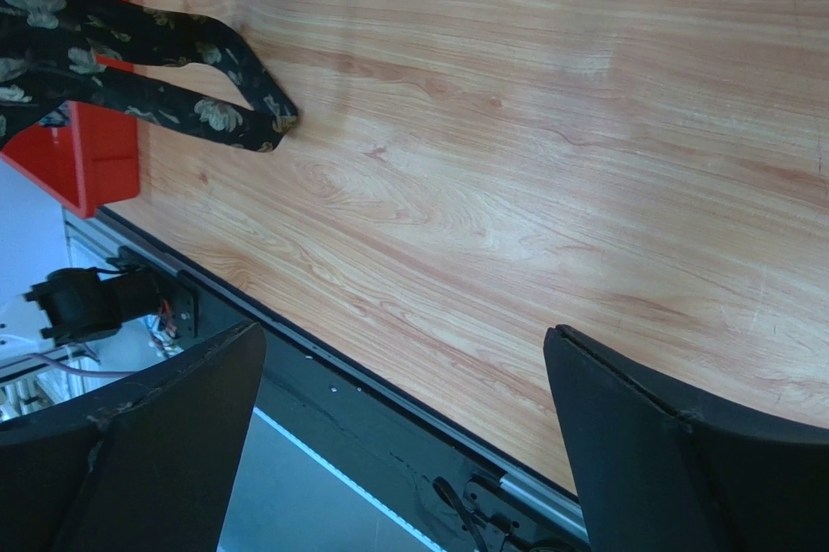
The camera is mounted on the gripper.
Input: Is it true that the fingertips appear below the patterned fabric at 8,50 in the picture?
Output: Yes.
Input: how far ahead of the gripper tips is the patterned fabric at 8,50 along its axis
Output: Estimated 181 millimetres.
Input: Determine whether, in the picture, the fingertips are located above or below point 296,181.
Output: In the picture, the fingertips are below point 296,181.
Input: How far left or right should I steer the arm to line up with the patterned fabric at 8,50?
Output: Roughly 214 millimetres left for the patterned fabric at 8,50.
